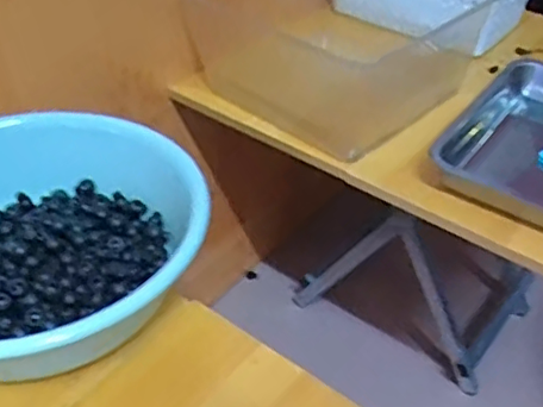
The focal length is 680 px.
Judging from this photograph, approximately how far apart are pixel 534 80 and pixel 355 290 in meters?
0.48

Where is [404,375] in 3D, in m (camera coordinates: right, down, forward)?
(0.238, 0.308, 1.206)

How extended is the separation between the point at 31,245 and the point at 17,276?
4.0 cm

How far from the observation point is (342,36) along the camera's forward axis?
1010 mm

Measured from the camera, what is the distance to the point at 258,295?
4.236 feet

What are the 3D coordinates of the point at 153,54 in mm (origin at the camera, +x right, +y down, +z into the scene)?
(-150, -191, 874)

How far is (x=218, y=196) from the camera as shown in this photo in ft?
3.81

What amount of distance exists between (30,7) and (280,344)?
2.569 ft

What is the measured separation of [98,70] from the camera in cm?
82.2

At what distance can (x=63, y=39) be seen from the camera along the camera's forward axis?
773 mm

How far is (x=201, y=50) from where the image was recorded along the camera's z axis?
910 millimetres

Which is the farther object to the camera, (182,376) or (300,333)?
(300,333)

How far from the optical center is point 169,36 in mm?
886

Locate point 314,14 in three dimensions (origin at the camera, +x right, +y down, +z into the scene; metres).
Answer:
(0.065, -0.283, 1.014)

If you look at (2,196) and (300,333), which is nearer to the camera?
(2,196)

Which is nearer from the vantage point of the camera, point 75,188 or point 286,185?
point 75,188

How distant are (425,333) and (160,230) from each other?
2.067ft

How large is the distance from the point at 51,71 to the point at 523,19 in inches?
28.24

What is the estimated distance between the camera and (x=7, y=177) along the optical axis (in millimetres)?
685

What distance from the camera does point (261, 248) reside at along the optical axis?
1408 mm

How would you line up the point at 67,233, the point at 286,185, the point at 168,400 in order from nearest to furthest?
the point at 168,400, the point at 67,233, the point at 286,185

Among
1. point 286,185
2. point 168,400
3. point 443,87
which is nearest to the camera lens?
point 168,400

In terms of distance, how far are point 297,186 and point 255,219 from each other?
171mm
